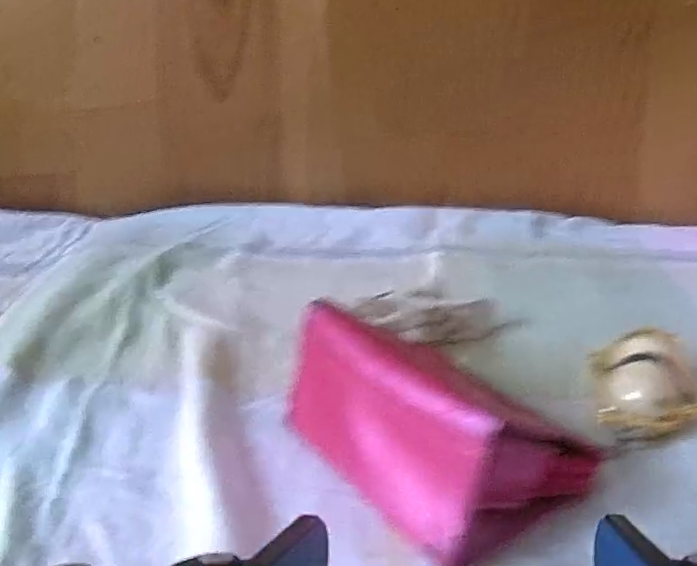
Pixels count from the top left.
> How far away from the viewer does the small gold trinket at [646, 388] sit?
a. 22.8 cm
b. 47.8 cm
a
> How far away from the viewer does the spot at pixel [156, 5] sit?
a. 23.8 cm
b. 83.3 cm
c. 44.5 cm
c
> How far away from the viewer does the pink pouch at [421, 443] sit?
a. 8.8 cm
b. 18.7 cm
b
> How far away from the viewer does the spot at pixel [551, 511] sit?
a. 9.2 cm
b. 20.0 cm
b
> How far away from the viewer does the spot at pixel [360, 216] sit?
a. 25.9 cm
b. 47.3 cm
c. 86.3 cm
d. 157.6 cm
b
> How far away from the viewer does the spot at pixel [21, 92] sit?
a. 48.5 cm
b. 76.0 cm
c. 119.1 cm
a
